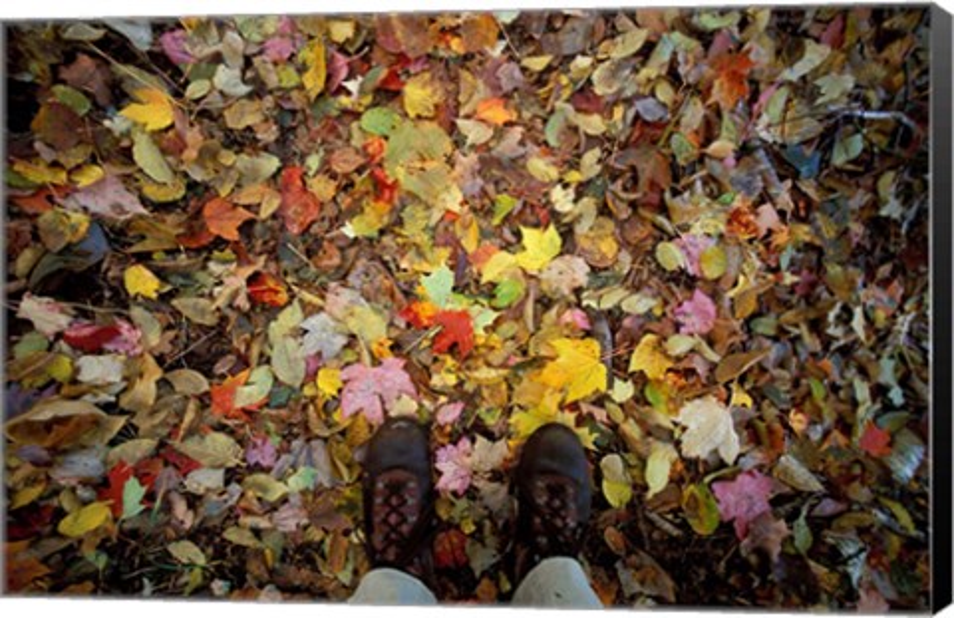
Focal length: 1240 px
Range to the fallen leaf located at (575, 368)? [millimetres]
About 1732 mm.
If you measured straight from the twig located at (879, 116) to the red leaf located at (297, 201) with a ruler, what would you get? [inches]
~32.2 in
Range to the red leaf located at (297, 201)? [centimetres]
Estimated at 174.5 cm.
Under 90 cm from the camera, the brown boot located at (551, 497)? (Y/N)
N.
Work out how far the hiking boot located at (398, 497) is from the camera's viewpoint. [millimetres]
1715 mm, roughly.
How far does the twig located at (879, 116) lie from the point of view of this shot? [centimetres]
171.1 cm.
